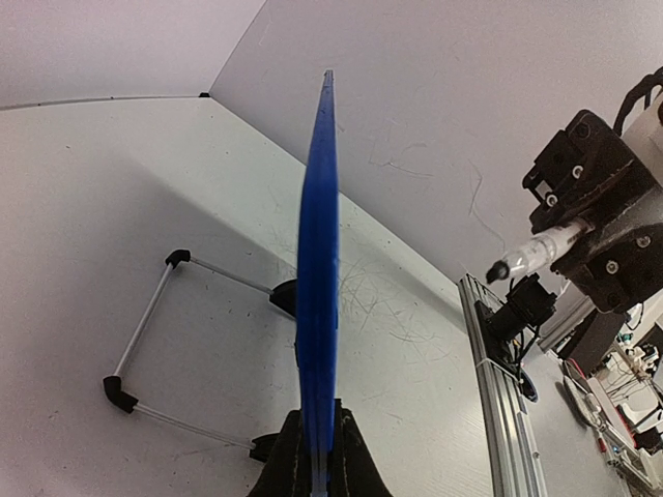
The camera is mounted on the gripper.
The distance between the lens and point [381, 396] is 32cm.
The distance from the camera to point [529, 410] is 48cm.
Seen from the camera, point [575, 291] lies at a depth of 72cm.
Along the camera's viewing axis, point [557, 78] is 58cm out.
